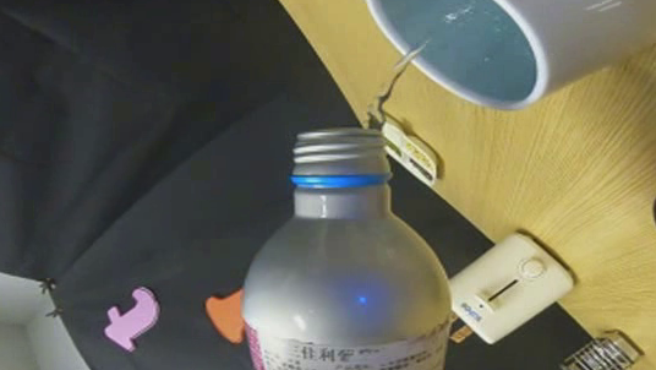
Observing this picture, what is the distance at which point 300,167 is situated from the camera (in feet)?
0.354

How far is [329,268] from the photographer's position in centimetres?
9.7

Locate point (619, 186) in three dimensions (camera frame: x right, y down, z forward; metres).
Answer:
(0.172, -0.007, 0.193)

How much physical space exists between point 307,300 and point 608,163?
0.644 ft

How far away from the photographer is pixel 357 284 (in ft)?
0.309

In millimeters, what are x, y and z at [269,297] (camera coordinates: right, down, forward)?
(-15, 33, 99)

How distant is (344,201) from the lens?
0.340ft

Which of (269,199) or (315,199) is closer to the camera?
(315,199)

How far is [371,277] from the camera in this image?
0.095 metres

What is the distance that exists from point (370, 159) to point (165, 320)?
3.082 feet

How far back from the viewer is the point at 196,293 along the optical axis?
86.9 centimetres

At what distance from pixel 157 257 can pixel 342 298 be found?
0.940 meters

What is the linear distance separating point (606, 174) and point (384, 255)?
0.600ft

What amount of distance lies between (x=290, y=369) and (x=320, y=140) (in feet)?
0.231

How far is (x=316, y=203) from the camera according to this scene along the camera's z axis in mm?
106

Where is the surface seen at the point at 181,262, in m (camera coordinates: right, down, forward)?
(-0.354, 0.205, 0.903)

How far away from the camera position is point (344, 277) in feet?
0.312

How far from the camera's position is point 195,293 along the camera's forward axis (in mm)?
870

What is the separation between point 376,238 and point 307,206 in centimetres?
2.1
